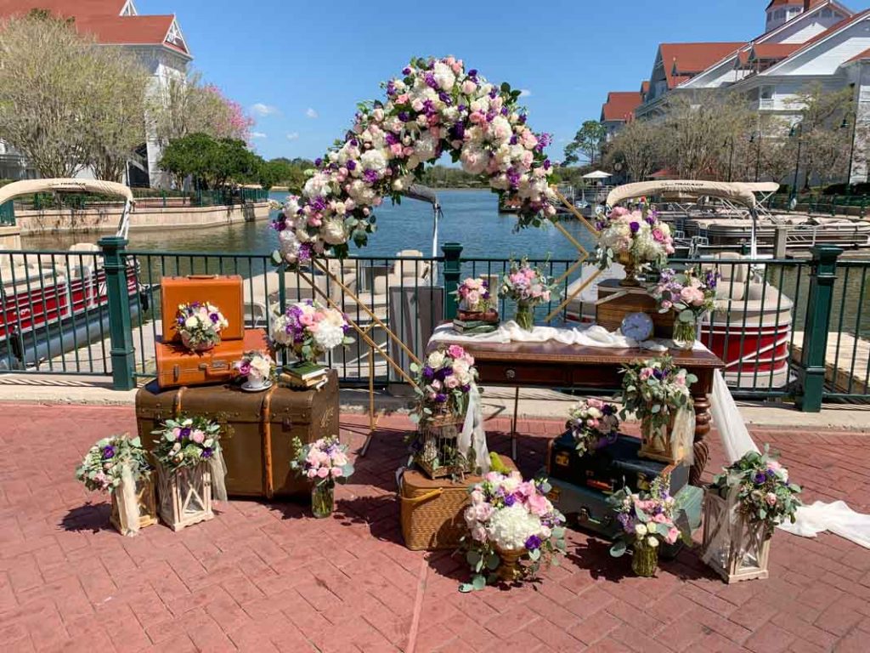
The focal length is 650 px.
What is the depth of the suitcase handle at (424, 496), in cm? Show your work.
Edge pixels: (398, 496), (442, 493)
Actual span ~ 25.4 cm
Apparent span = sqrt((442 - 398)**2 + (496 - 493)**2) = 44 px
Distance from the camera = focal length * actual span / apparent span = 650 * 25.4 / 44 = 375.2 cm
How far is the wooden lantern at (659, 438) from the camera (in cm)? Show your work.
Edge pixels: (674, 411), (674, 464)
Actual span ~ 31.9 cm
Apparent span = 464 - 411 = 53 px
Distance from the camera = focal length * actual span / apparent span = 650 * 31.9 / 53 = 391.2 cm
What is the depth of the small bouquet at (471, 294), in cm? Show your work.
Edge pixels: (472, 277), (472, 312)
Actual span ~ 25.8 cm
Apparent span = 312 - 277 = 35 px
Distance from the camera = focal length * actual span / apparent span = 650 * 25.8 / 35 = 479.1 cm
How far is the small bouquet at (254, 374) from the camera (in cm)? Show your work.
Edge pixels: (234, 368), (274, 368)
Actual span ~ 27.2 cm
Apparent span = 274 - 234 = 40 px
Distance from the camera = focal length * actual span / apparent span = 650 * 27.2 / 40 = 442.0 cm
